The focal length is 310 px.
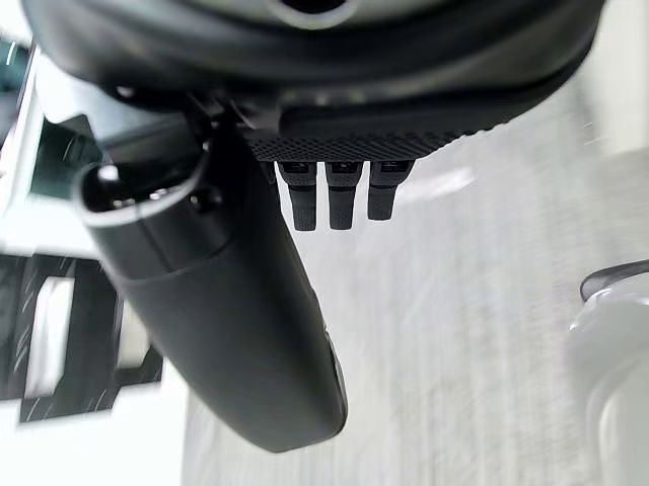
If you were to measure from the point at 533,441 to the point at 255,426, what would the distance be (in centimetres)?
63.8

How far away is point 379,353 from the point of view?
0.753 meters

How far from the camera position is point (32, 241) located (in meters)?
1.077

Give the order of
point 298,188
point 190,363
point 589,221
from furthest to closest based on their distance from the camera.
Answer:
point 589,221 > point 298,188 > point 190,363

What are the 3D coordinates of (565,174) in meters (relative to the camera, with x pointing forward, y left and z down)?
(0.540, -0.421, -0.129)

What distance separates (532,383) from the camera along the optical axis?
0.527m

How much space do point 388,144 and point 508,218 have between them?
2.020 feet

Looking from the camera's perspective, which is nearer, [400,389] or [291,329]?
[291,329]

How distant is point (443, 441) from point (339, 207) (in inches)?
25.93

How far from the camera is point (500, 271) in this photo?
591 millimetres

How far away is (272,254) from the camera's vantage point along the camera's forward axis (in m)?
0.057

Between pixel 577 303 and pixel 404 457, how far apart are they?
0.474 m

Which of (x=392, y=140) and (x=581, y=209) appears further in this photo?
(x=581, y=209)

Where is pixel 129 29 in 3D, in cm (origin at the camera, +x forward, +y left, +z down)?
(3.7, 2.5, -2.7)

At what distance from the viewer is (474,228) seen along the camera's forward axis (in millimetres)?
639

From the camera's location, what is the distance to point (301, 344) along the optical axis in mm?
66

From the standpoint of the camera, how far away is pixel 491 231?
2.009ft

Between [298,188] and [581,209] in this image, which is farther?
[581,209]

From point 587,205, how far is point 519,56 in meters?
0.623

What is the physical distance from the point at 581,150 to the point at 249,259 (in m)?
0.679

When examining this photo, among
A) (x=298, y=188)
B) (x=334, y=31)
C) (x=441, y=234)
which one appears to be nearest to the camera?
(x=334, y=31)

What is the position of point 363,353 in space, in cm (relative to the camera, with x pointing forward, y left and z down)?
(78.5, -8.8, 27.7)

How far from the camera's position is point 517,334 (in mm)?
554
